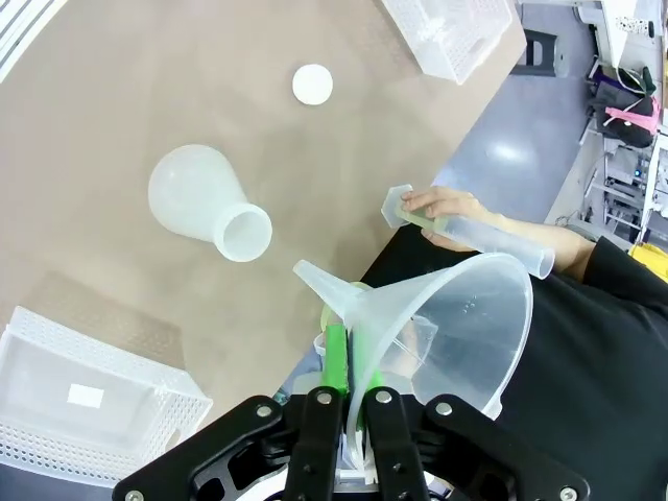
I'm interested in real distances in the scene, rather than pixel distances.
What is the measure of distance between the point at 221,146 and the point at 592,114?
4.04m

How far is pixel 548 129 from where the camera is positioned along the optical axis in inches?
103.50

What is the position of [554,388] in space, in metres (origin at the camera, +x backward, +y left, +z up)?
(-0.397, -0.272, -0.168)

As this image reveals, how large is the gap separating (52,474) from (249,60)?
59.5 centimetres

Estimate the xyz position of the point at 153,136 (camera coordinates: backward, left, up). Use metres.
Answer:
(-0.363, 0.200, 0.129)

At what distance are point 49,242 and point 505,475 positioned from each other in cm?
44.2

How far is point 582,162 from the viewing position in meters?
3.38

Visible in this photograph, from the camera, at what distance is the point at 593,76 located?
2704 mm

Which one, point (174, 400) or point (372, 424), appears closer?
point (372, 424)

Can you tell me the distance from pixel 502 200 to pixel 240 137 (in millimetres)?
2489

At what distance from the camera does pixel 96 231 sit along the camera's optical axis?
14.14 inches

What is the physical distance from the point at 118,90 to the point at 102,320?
0.27 metres

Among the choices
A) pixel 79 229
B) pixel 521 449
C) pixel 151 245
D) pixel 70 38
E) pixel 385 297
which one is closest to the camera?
pixel 521 449

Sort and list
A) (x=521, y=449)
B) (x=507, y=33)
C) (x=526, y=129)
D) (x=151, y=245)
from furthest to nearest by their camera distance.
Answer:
(x=526, y=129)
(x=507, y=33)
(x=151, y=245)
(x=521, y=449)

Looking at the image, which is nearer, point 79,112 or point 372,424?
point 372,424

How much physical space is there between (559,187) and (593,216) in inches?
68.70

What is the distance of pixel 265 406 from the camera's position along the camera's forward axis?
3.83 inches

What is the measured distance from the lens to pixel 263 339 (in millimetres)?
565

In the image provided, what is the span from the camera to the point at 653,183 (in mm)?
2805

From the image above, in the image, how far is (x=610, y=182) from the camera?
13.249ft

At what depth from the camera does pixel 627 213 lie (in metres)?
4.12

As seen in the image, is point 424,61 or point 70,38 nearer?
point 70,38

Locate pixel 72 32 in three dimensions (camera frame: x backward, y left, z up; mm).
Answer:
(-262, 267, 223)
